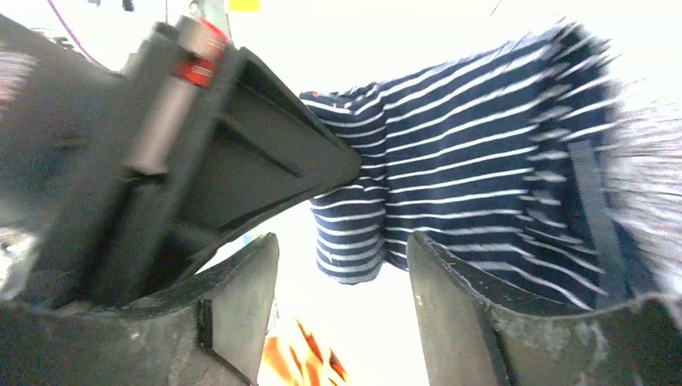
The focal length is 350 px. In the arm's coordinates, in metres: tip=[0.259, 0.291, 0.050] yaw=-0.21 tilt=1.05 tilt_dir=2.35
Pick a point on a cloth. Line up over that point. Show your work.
Cloth: pixel (460, 130)
Spot straight below the gripper: (403, 218)
Gap right in the image ≈ 0.022 m
Gap up in the image ≈ 0.045 m
Image right, in the arm's axes = (cos(yaw), sin(yaw)) = (cos(-0.21), sin(-0.21)) = (0.978, -0.208)
Image up, in the arm's axes = (-sin(yaw), cos(yaw)) = (0.208, 0.978)
Move = gap right × image right + gap up × image up = 0.022 × (0.978, -0.208) + 0.045 × (0.208, 0.978) = (0.031, 0.039) m
Target = tip + move = (0.259, 0.291) + (0.031, 0.039) = (0.290, 0.330) m
Distance to move = √(0.031² + 0.039²) = 0.050 m
Lined up already (within 0.02 m)? 0.050 ≥ 0.02, so no
